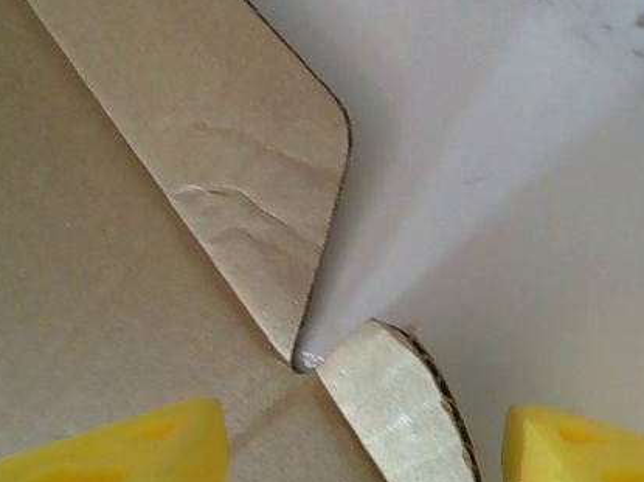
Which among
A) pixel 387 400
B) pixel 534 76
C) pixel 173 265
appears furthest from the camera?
pixel 173 265

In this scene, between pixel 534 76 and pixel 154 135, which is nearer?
pixel 534 76

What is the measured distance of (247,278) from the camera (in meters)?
0.129

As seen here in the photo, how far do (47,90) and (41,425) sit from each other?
0.087 meters

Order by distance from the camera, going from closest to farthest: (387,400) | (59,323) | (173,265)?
1. (387,400)
2. (173,265)
3. (59,323)

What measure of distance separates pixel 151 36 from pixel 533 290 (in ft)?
0.311

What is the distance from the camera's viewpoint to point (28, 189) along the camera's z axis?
0.517 ft

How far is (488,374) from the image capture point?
10.7cm

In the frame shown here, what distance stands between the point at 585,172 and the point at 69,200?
0.118m

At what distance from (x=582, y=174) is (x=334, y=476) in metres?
0.077

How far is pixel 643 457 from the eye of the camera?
2.78 inches

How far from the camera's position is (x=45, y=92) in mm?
150

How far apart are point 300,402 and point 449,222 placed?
0.162ft

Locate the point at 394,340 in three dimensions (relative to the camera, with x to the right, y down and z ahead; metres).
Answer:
(0.014, 0.018, 0.114)

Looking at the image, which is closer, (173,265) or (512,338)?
(512,338)

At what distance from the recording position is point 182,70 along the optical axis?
0.129m

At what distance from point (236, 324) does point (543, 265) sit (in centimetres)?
6.5

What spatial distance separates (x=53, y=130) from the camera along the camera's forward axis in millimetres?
150

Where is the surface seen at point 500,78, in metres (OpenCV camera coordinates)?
(0.030, -0.027, 0.098)

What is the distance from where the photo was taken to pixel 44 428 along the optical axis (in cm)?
16.8

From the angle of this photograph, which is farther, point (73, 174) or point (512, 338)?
point (73, 174)

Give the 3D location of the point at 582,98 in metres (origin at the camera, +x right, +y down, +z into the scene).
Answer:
(0.041, -0.022, 0.092)

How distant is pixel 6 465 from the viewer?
0.243ft
